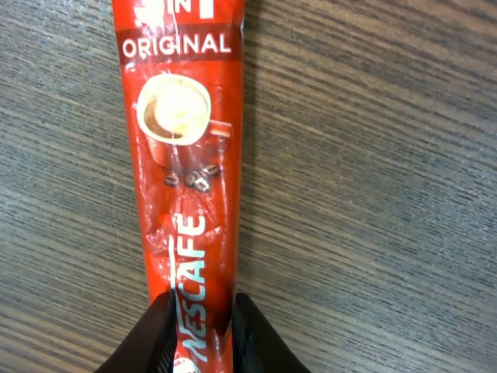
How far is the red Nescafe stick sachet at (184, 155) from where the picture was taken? 8 cm
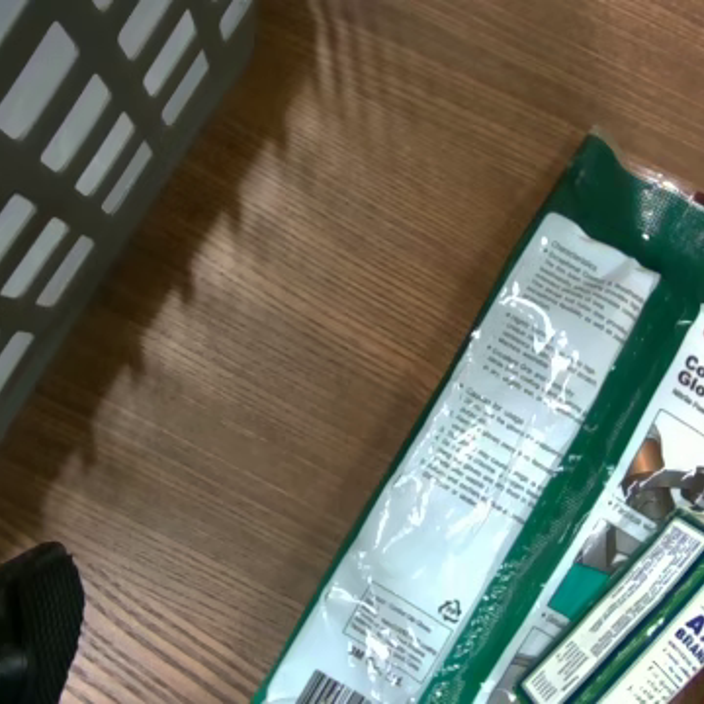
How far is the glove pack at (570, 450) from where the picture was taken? 24 cm
